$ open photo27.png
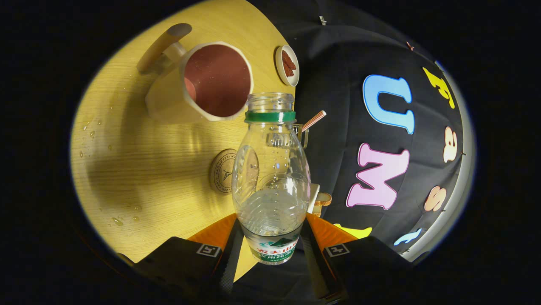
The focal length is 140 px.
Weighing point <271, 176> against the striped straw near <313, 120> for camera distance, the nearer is point <271, 176>.
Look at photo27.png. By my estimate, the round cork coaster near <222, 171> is 21.2cm from the camera.
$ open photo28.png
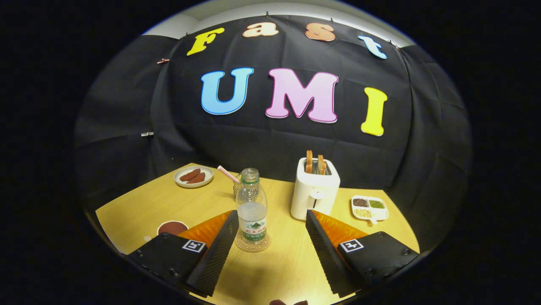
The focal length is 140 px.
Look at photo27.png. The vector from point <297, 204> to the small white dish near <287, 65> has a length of 53.3cm.
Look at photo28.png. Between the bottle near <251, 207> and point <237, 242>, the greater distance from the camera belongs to point <237, 242>.
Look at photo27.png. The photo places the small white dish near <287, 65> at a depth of 42.1cm.
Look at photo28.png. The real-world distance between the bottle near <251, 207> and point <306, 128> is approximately 51.2cm.
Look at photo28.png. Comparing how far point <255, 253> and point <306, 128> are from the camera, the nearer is point <255, 253>.
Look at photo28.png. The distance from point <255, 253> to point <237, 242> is 4.9cm.
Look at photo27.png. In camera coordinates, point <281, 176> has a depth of 8.7cm.
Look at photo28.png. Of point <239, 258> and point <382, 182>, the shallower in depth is point <239, 258>.
